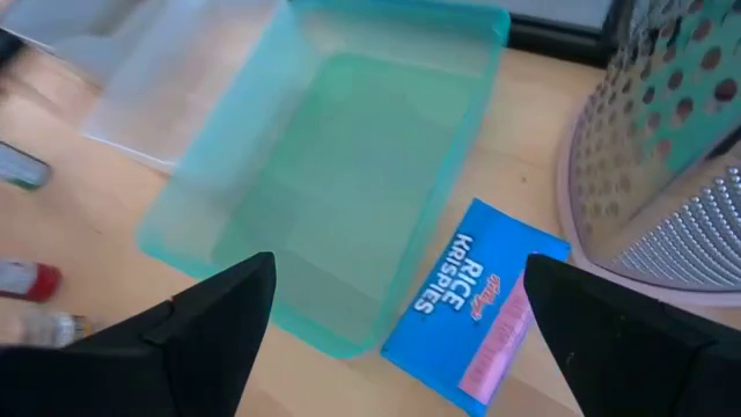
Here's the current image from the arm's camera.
**Question:** Tell me whether the box grater sits left of the fingers.
A) No B) Yes
**Answer:** A) No

**Question:** In this wrist-cam shot, should you move up or down to point straight at the box grater?
A) up B) down
**Answer:** A) up

**Question:** What distance along the pointing axis separates the jaws from the box grater?
A) 7cm B) 4cm
**Answer:** A) 7cm

